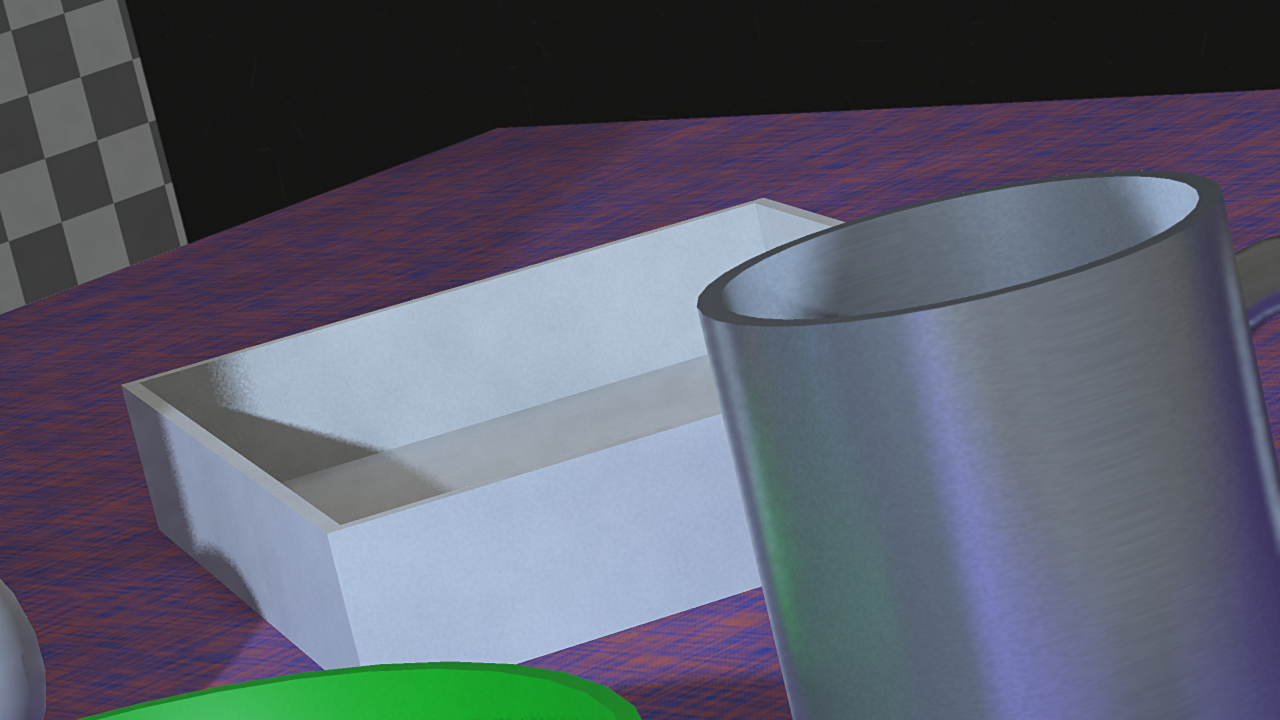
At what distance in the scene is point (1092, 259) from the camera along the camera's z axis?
0.581 metres

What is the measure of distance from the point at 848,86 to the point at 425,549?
11.266 feet

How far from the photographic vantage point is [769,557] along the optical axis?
551 mm

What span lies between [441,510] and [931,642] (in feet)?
0.790

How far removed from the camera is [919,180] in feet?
3.694

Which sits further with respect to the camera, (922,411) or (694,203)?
(694,203)

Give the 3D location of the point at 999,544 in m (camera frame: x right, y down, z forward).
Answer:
(0.044, 0.022, 0.528)

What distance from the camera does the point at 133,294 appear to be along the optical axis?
1230 mm

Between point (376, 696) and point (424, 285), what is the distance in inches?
20.55

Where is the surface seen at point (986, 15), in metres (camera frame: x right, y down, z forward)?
(0.341, -0.339, 4.266)

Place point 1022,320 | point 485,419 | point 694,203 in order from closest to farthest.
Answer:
point 1022,320 < point 485,419 < point 694,203

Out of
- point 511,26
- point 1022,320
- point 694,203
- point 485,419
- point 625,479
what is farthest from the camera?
point 511,26

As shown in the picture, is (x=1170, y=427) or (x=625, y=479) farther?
(x=625, y=479)

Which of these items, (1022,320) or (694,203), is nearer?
(1022,320)

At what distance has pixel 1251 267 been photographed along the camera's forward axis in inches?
22.31

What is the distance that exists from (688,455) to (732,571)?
2.3 cm

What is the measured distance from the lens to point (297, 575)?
0.797 meters

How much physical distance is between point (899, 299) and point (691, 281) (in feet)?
1.244

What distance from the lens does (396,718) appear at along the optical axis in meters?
0.624

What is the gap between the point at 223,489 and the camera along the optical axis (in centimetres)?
84.6

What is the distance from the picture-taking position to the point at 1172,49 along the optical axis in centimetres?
440.1

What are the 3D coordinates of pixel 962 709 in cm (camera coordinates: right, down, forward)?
(4.0, 4.3, 53.5)

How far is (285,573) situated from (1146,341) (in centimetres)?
31.0
